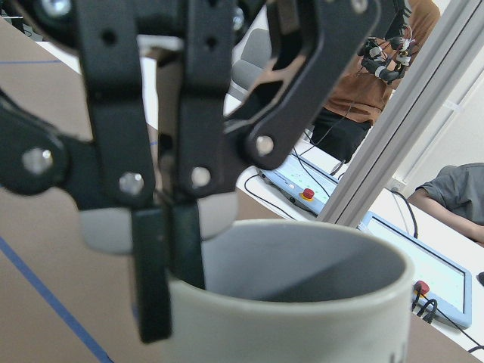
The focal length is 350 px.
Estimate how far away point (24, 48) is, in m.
0.908
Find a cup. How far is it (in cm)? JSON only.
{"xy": [299, 291], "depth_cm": 15.6}
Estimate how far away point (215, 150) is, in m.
0.099
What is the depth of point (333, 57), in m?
0.103
